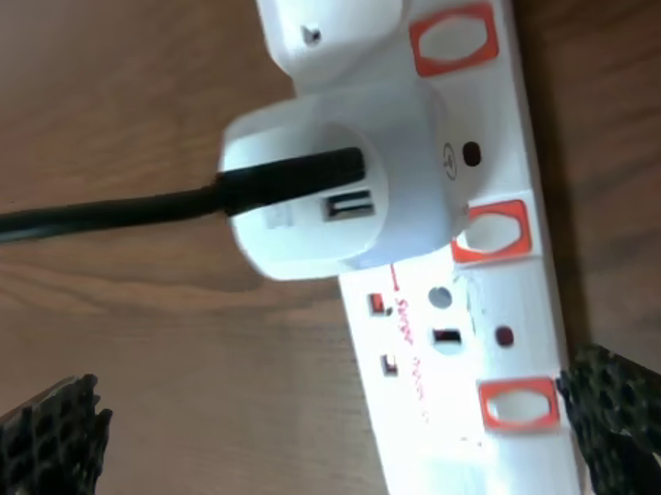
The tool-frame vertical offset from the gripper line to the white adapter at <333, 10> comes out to 7.2 centimeters up.
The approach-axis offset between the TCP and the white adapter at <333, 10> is 8.2 centimeters.
